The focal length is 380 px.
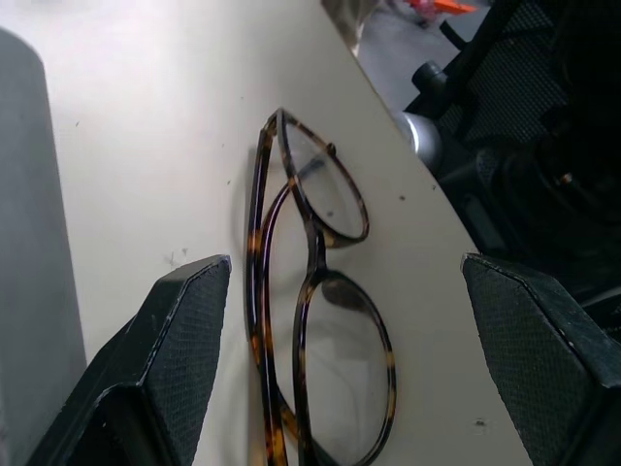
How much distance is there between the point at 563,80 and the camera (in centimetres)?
21.8

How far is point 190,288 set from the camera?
77mm

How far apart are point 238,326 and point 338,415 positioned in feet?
0.132

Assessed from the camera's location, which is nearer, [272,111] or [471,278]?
[471,278]

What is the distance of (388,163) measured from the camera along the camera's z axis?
0.176m

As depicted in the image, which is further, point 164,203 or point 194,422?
point 164,203

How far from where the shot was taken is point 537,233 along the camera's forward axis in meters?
0.264

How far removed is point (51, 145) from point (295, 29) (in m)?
0.136

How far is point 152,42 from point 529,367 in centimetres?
18.3

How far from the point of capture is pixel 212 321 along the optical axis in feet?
0.293

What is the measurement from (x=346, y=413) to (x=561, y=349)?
2.76 inches

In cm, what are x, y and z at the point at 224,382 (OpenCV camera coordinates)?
(-2.5, 4.3, 10.9)

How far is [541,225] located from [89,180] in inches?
10.54

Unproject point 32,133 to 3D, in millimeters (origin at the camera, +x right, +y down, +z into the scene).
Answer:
(-93, -33, 126)

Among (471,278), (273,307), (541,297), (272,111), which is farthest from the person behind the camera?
(272,111)

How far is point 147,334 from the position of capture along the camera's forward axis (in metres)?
0.065

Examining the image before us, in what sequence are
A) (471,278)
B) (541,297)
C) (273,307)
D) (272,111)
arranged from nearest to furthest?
(541,297)
(471,278)
(273,307)
(272,111)

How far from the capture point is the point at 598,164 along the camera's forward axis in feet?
0.726

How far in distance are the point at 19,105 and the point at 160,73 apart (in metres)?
0.053

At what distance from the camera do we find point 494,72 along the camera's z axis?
484 mm

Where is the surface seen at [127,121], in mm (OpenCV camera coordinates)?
(-69, -42, 143)

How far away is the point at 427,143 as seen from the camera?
0.360 meters

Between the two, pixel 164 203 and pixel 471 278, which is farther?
pixel 164 203
